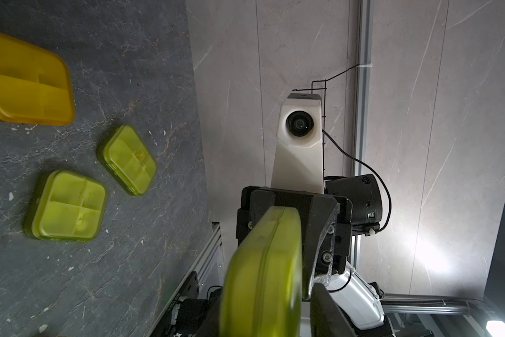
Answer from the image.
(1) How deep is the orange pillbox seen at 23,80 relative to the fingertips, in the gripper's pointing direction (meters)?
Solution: In the pointing direction, the distance still to close between the jaws and the orange pillbox seen at 23,80 is 0.15 m.
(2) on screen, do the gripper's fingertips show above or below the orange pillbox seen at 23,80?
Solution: In the picture, the gripper's fingertips are below the orange pillbox seen at 23,80.
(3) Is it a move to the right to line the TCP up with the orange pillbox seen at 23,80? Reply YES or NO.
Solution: NO
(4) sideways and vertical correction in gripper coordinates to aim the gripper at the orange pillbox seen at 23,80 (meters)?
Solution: Aligning the claw with the orange pillbox seen at 23,80 in gripper coordinates takes 0.23 m left and 0.07 m up.
